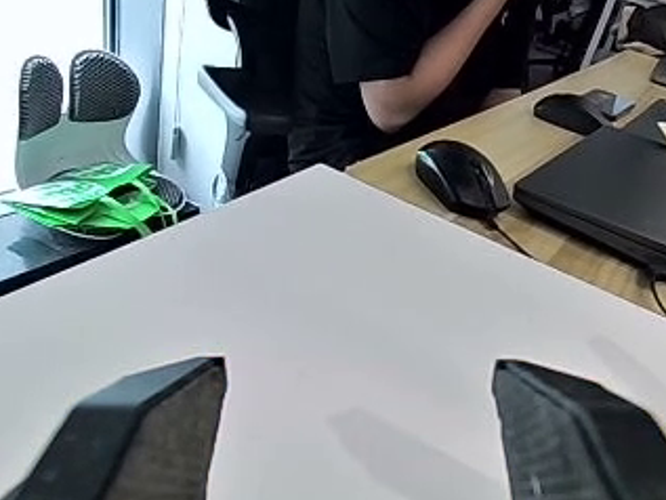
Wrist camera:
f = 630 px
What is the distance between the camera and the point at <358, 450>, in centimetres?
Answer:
27.5 centimetres from the camera.
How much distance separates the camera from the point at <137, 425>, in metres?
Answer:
The point at <137, 425> sits about 0.069 metres away.
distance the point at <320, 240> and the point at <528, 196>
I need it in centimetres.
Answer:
It comes to 24.0 centimetres.
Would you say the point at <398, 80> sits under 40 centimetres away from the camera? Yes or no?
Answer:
No.
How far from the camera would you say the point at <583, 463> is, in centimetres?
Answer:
Close to 6.5 centimetres.
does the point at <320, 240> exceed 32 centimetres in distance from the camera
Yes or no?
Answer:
Yes.
